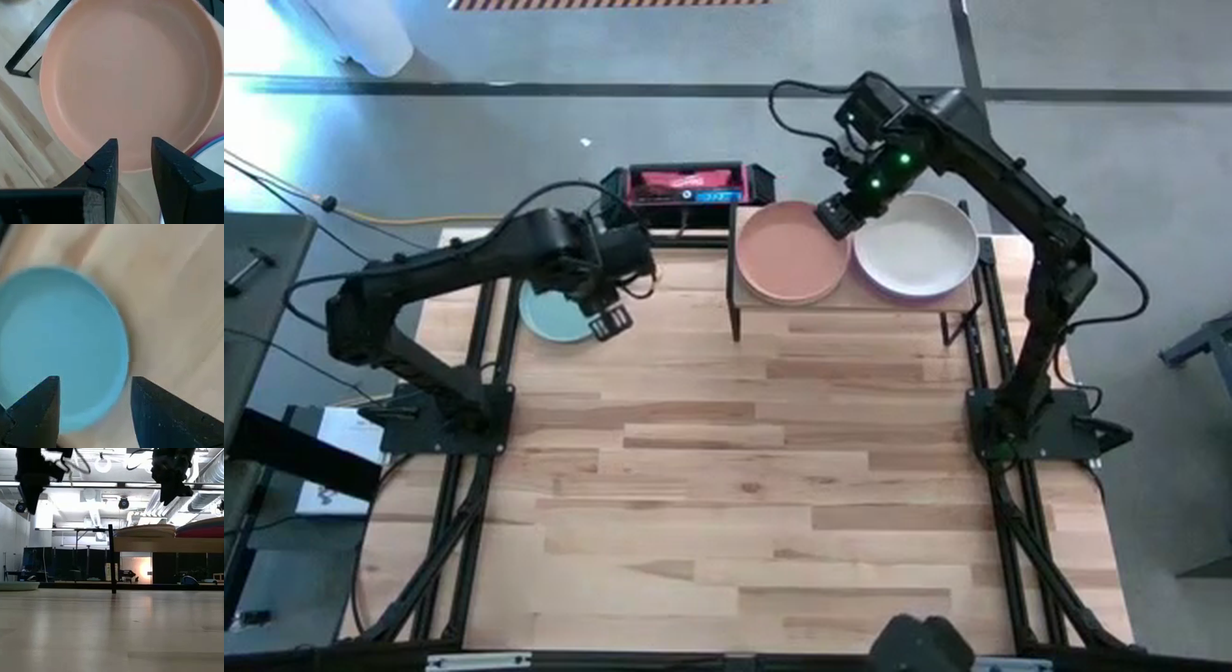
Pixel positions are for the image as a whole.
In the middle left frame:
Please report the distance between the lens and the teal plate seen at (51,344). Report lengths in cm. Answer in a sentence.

The depth of the teal plate seen at (51,344) is 33.7 cm.

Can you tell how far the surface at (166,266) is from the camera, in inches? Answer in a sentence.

In this image, the depth of the surface at (166,266) is roughly 11.5 in.

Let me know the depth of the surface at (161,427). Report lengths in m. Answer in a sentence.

Looking through the camera, the surface at (161,427) is about 0.081 m away.

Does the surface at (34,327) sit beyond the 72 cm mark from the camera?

no

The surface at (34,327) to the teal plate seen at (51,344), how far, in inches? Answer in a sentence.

A string stretched from the surface at (34,327) to the teal plate seen at (51,344) would measure 1.1 in.

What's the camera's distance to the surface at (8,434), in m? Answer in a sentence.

From where the picture was taken, the surface at (8,434) is about 0.061 m away.

